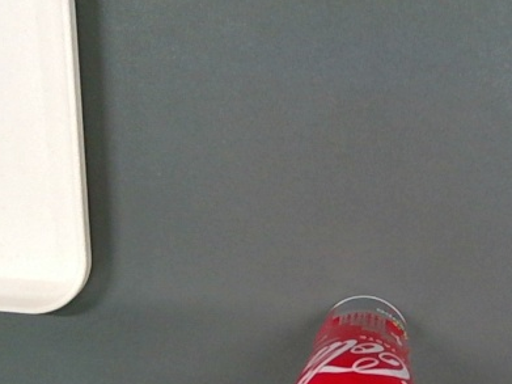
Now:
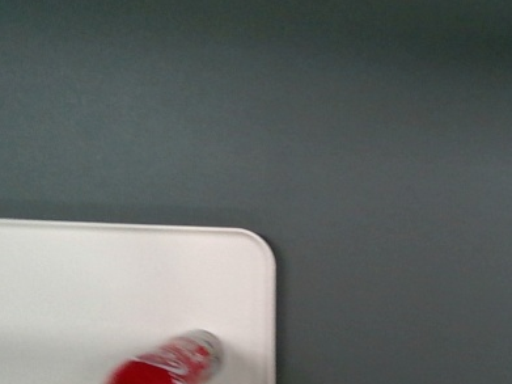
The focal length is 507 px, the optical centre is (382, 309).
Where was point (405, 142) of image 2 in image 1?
out of view
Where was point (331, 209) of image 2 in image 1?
out of view
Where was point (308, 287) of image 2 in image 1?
out of view
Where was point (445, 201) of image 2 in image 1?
out of view
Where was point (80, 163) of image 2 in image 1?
out of view
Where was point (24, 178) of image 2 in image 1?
out of view
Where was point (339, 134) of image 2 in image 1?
out of view
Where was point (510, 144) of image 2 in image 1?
out of view
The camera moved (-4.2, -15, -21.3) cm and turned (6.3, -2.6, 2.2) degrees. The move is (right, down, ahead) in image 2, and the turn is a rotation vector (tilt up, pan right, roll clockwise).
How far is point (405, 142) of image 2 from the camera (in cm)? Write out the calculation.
In image 1: out of view, so can't triangulate
Depth ≈ 45.9 cm
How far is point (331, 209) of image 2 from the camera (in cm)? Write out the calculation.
In image 1: out of view, so can't triangulate
Depth ≈ 46.9 cm
